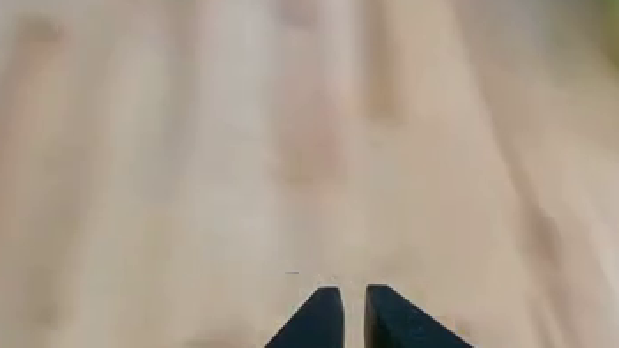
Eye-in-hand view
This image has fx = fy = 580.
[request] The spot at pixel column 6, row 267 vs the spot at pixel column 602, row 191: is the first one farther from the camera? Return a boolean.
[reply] False
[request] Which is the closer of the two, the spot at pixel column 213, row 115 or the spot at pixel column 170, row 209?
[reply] spot at pixel column 170, row 209
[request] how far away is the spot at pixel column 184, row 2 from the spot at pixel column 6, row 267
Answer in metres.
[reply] 0.226
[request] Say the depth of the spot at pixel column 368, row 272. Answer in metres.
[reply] 0.284
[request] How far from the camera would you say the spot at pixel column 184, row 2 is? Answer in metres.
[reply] 0.417
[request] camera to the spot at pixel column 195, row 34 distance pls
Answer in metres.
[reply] 0.396
